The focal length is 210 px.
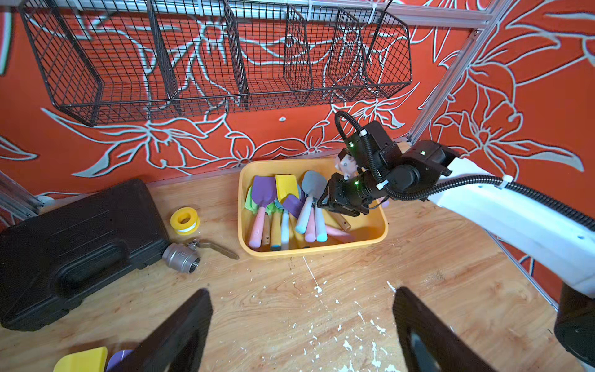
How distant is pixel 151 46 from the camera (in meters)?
0.370

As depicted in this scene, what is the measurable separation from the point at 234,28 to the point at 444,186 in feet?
1.316

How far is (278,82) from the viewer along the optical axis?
49.0 cm

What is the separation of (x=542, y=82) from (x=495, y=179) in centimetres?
49.1

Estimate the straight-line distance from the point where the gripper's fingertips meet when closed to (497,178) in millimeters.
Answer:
322

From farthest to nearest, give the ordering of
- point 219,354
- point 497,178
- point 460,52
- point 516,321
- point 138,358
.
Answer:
point 460,52
point 516,321
point 219,354
point 497,178
point 138,358

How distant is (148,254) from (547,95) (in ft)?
3.241

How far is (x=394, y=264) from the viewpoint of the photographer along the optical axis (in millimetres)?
524

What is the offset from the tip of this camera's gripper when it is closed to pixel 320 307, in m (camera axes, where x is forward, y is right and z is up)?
(0.346, 0.041, -0.204)

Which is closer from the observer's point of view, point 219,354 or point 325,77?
point 219,354

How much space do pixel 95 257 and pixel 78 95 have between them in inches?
10.65

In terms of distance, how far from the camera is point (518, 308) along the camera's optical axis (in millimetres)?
499

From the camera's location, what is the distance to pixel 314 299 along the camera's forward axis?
450 millimetres

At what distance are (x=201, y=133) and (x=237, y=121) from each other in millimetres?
95

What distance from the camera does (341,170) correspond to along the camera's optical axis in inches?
16.69

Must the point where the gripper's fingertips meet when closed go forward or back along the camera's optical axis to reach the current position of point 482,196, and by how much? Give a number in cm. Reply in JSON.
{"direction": "forward", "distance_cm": 17.1}

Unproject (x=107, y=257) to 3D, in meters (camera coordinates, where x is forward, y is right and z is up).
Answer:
(0.399, -0.371, -0.140)

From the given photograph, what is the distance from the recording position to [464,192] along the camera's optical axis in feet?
0.909

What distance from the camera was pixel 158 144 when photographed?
0.514m

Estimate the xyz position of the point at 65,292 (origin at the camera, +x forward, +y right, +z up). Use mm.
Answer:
(359, -406, -181)

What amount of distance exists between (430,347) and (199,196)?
0.585m

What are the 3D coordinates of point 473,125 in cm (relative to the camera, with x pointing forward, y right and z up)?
(68.9, 57.1, 16.8)

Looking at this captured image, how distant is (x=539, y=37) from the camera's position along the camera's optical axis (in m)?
0.516

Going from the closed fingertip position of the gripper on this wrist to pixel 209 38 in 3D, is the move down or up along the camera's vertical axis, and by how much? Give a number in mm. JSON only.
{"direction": "up", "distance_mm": 302}

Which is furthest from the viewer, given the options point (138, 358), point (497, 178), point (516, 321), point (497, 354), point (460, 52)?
point (460, 52)

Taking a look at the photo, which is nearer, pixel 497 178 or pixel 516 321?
pixel 497 178

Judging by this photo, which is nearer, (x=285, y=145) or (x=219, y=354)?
(x=219, y=354)
